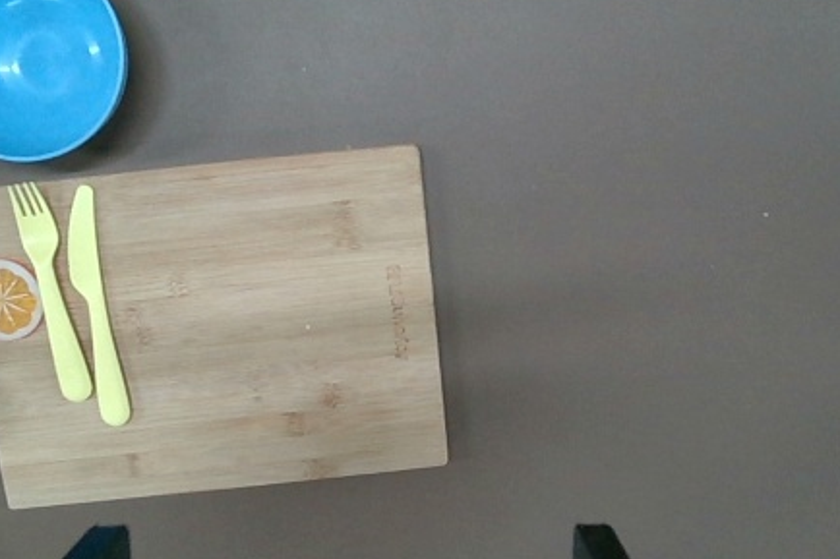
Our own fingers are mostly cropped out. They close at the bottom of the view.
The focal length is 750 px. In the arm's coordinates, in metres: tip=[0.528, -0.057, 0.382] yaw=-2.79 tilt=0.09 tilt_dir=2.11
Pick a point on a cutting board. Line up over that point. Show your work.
Cutting board: at (271, 287)
Going straight down, the gripper lands at: (377, 253)
Offset right in the image ≈ -0.075 m
Offset up in the image ≈ -0.021 m
Image right, in the arm's axes = (cos(yaw), sin(yaw)) = (cos(-2.79), sin(-2.79)) = (-0.939, -0.344)
Image up, in the arm's axes = (-sin(yaw), cos(yaw)) = (0.344, -0.939)
Move = offset right × image right + offset up × image up = -0.075 × (-0.939, -0.344) + (-0.021) × (0.344, -0.939) = (0.063, 0.046) m
New position = tip + move = (0.528, -0.057) + (0.063, 0.046) = (0.591, -0.011) m
Length of the move = √(0.063² + 0.046²) = 0.078 m
Lined up to begin with (within 0.02 m)? 0.078 ≥ 0.02, so no
